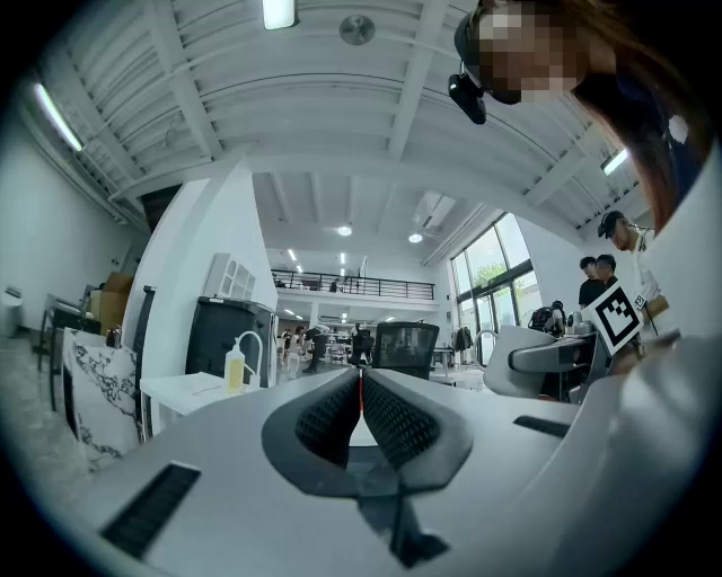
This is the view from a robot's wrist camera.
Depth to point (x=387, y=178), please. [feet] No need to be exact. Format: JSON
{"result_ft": 5}
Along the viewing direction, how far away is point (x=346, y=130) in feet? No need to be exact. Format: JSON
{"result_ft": 4}
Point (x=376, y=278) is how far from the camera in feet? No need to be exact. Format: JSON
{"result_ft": 26}
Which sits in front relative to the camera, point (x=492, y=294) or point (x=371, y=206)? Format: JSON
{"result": "point (x=492, y=294)"}
